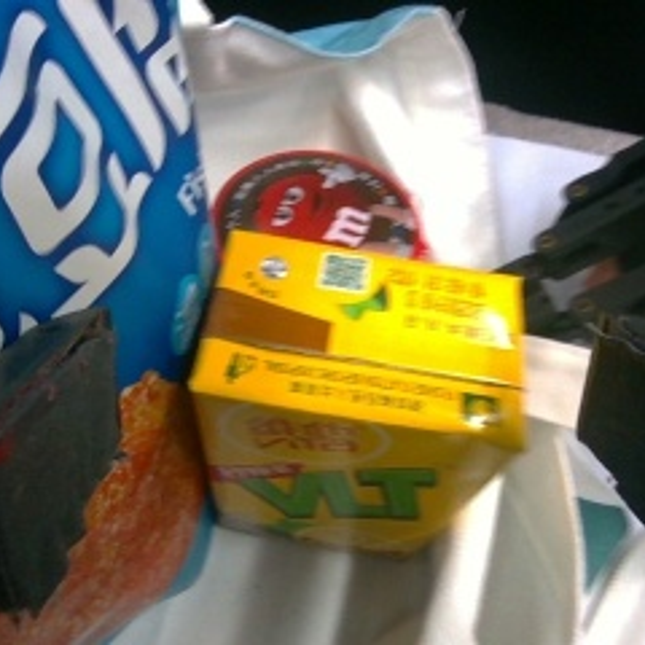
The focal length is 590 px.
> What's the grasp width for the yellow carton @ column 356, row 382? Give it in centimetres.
6.1 centimetres
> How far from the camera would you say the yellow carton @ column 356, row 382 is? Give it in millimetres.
109 millimetres
